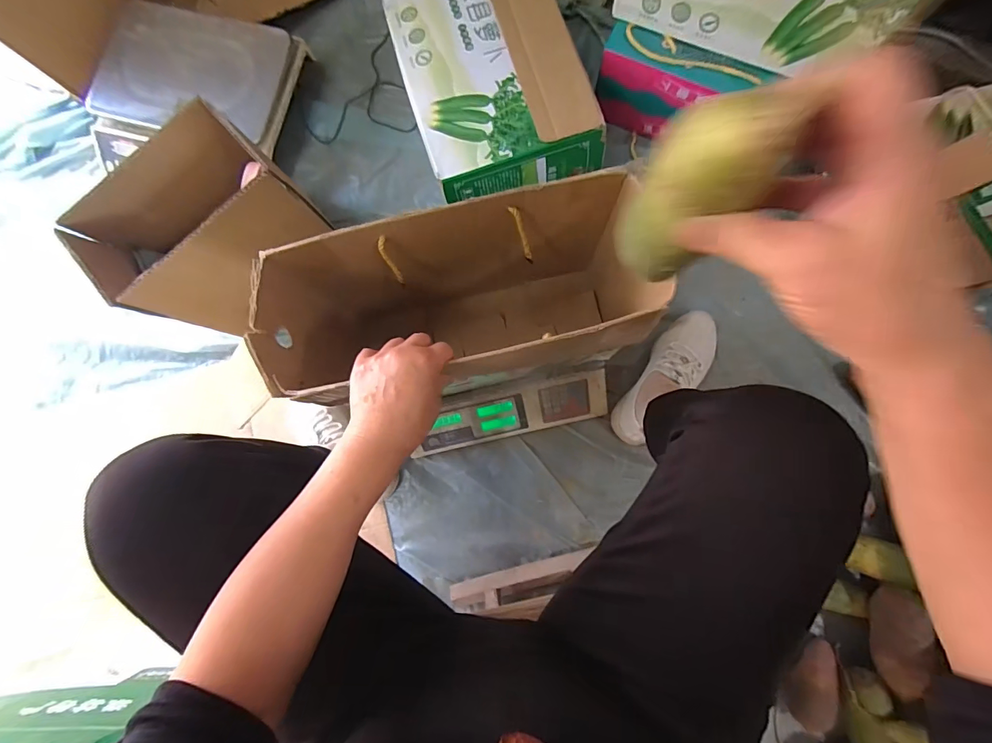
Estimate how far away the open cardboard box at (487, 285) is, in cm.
52.4
